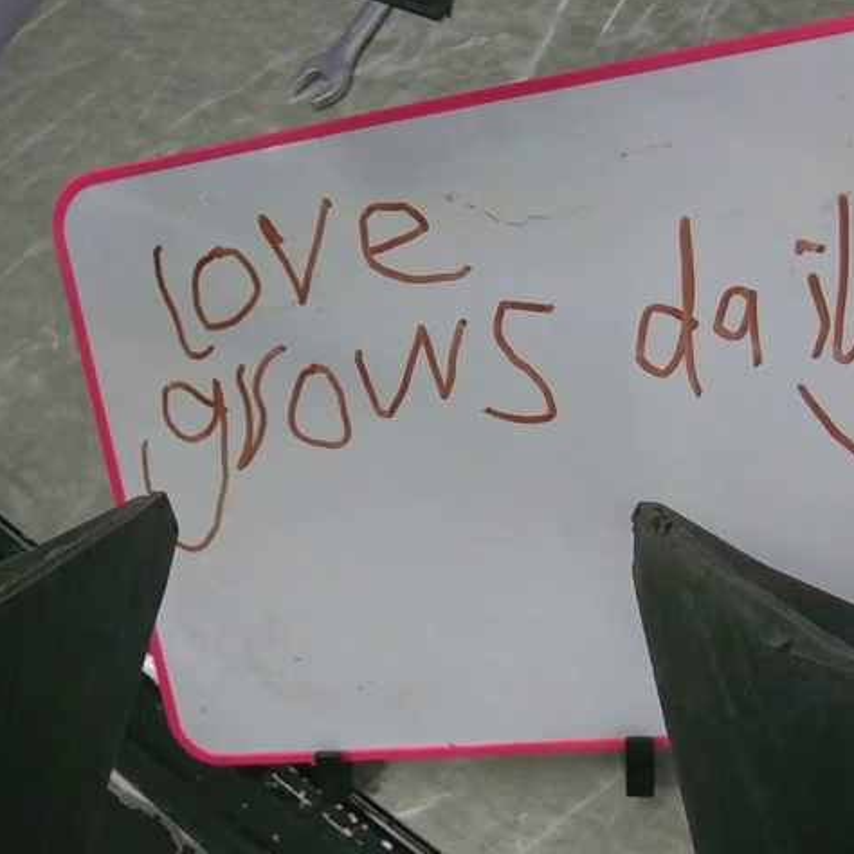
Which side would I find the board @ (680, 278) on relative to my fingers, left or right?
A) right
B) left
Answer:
A
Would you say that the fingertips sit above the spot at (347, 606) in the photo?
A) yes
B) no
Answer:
A
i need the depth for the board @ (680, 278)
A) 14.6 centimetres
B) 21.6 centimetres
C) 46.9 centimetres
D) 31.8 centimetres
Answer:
D
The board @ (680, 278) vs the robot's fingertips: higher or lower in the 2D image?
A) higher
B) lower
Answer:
A
